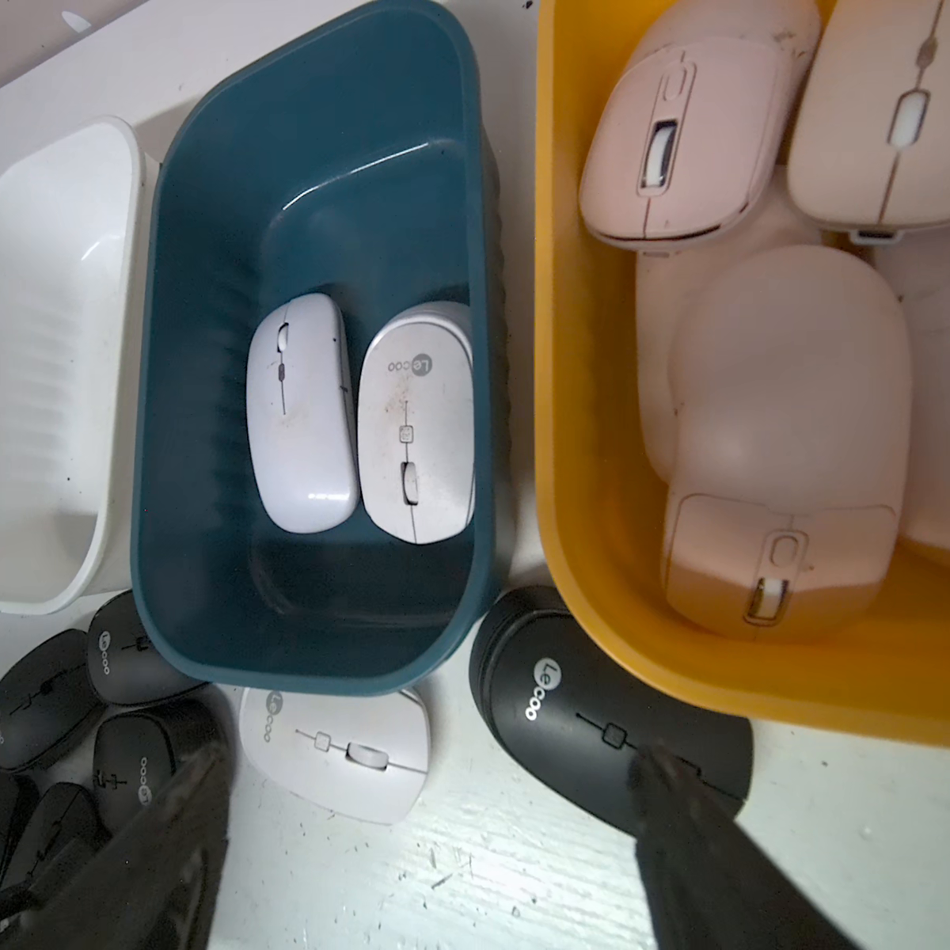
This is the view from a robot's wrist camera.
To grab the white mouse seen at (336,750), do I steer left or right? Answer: left
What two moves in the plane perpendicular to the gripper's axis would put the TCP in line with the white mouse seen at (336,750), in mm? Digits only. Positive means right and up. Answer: (-40, -106)
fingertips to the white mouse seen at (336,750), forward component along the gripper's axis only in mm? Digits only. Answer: 85
